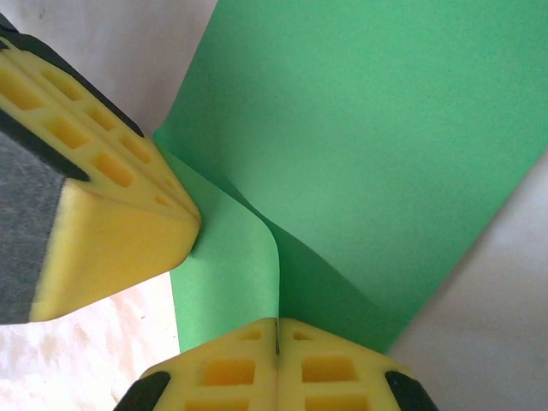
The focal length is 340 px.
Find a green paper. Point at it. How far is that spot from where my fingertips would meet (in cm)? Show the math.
Where the fingertips would meet: at (276, 336), depth ≈ 9.3 cm
Green paper: at (375, 128), depth ≈ 8.2 cm
Ahead = object depth − fingertip depth = 8.2 − 9.3 = -1.1 cm
Right of the fingertips ≈ 2.4 cm
Down from the fingertips ≈ -5.5 cm
Total distance = √(ahead² + right² + down²) = √((-1.1)² + 2.4² + (-5.5)²) = 6.1 cm
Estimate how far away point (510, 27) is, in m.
0.068
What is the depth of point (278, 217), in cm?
9.5
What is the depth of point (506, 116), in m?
0.069
